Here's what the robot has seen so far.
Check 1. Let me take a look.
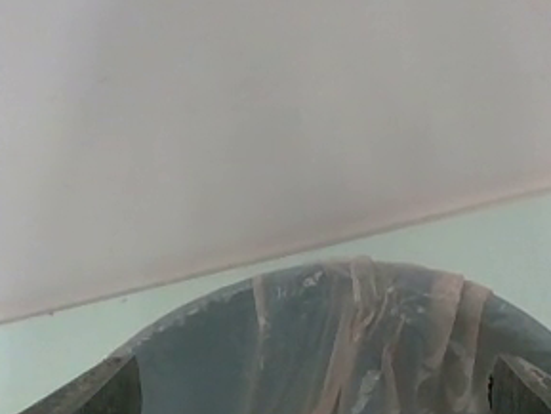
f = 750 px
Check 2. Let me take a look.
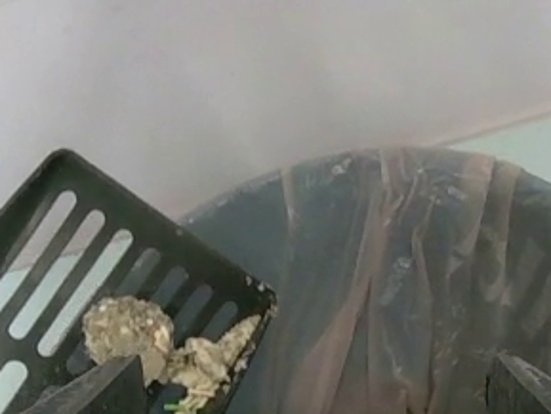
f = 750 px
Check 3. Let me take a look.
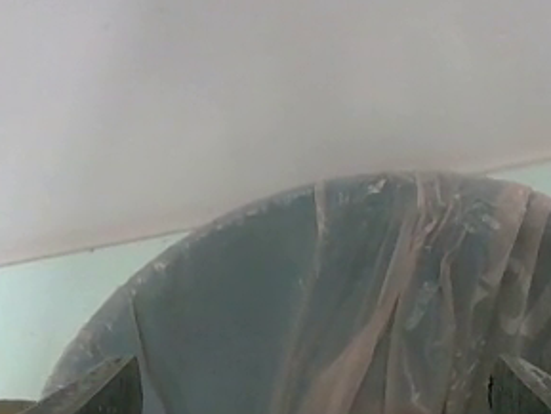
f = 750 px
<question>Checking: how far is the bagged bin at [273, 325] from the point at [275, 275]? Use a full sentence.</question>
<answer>Measured in 3D, the distance from the bagged bin at [273, 325] to the point at [275, 275] is 2.6 cm.</answer>
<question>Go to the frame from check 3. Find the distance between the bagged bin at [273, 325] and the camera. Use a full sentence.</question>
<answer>Relative to the camera, the bagged bin at [273, 325] sits at a depth of 35.0 cm.</answer>
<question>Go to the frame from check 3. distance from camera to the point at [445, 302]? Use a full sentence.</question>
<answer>Measured from the camera, the point at [445, 302] is 31.5 cm away.</answer>
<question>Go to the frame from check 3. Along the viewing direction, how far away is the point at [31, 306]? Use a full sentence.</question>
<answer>Along the camera's viewing axis, the point at [31, 306] is 76.5 cm out.</answer>
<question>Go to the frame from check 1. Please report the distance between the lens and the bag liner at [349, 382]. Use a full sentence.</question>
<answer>The bag liner at [349, 382] appears at a camera distance of 32.0 cm.</answer>
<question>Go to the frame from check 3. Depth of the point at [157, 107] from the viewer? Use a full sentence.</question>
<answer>Looking through the camera, the point at [157, 107] is about 69.6 cm away.</answer>
